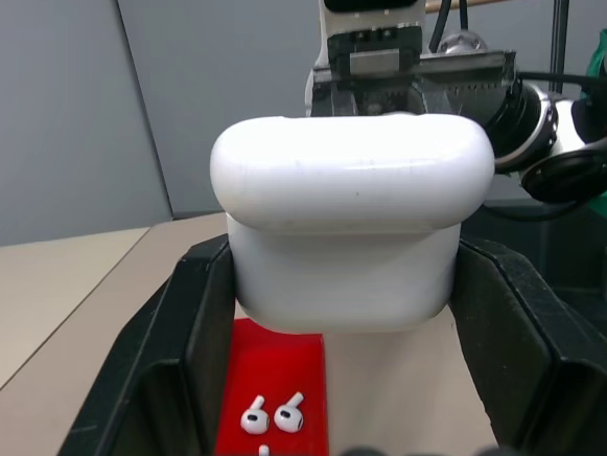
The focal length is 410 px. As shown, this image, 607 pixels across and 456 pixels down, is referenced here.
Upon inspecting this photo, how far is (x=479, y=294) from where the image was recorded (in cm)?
8.0

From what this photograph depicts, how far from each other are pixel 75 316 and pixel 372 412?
13.61 inches

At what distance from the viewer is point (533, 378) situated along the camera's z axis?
2.44 inches

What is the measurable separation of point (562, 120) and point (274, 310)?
293 mm

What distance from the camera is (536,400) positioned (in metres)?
0.062

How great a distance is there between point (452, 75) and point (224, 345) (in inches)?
5.35

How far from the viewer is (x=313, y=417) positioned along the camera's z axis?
25.6 cm

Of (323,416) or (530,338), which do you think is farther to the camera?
(323,416)

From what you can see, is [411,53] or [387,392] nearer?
[411,53]

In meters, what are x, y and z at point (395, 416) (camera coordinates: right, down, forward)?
(0.056, 0.116, 0.250)

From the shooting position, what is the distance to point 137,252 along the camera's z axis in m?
0.592

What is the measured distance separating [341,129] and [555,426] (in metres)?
0.059

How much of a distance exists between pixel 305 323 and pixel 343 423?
19.1 centimetres

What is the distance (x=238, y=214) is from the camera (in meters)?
0.075

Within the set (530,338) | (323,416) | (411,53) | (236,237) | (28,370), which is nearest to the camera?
(530,338)

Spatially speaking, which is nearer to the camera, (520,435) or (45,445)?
(520,435)

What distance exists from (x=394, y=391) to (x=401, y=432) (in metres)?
0.033

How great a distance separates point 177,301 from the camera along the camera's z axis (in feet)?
0.227

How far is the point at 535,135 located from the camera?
28.7 centimetres

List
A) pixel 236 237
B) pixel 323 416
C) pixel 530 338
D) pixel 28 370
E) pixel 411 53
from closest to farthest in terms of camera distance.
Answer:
1. pixel 530 338
2. pixel 236 237
3. pixel 411 53
4. pixel 323 416
5. pixel 28 370

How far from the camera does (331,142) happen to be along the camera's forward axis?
0.071 metres

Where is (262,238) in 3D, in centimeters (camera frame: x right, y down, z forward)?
(-0.8, 0.2, 8.4)

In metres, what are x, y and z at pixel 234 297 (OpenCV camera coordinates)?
(-0.016, 0.016, 0.095)
